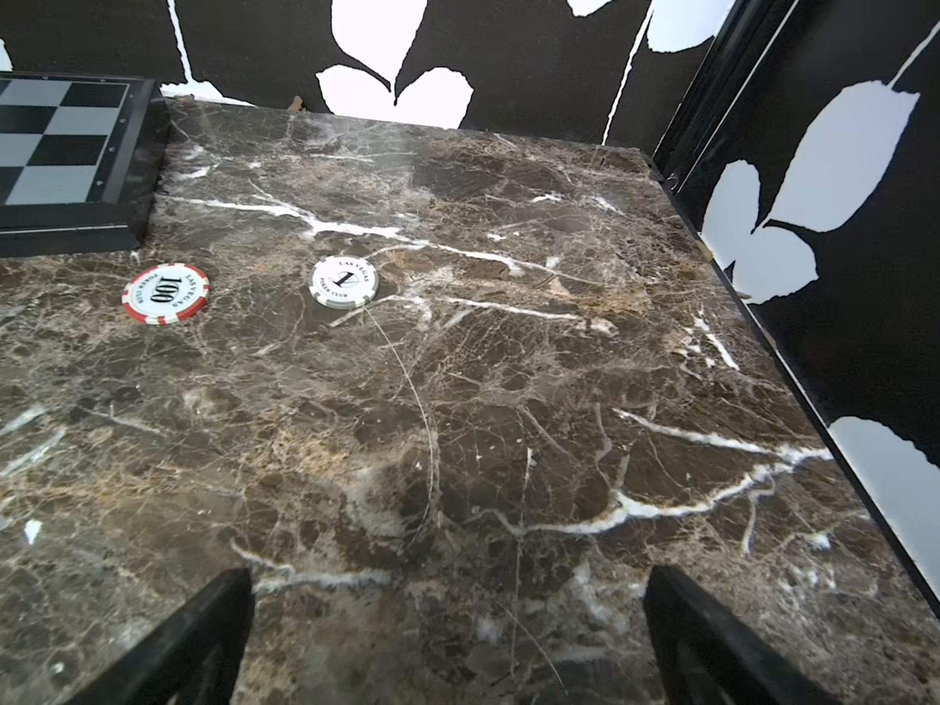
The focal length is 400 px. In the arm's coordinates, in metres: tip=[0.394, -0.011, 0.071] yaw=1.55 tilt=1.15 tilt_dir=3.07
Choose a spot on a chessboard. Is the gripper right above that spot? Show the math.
Chessboard: at (7, 153)
Where the gripper would land: (424, 626)
Offset right in the picture ≈ -0.239 m
Offset up in the picture ≈ 0.194 m
Picture right, in the arm's axes = (cos(yaw), sin(yaw)) = (cos(1.55), sin(1.55)) = (0.021, 1.000)
Picture up, in the arm's axes = (-sin(yaw), cos(yaw)) = (-1.000, 0.021)
Move = offset right × picture right + offset up × picture up = -0.239 × (0.021, 1.000) + 0.194 × (-1.000, 0.021) = (-0.199, -0.235) m
Goal = tip + move = (0.394, -0.011) + (-0.199, -0.235) = (0.195, -0.246) m
Length of the move = √((-0.199)² + (-0.235)²) = 0.308 m
Lined up (within 0.02 m)? 0.308 ≥ 0.02, so no
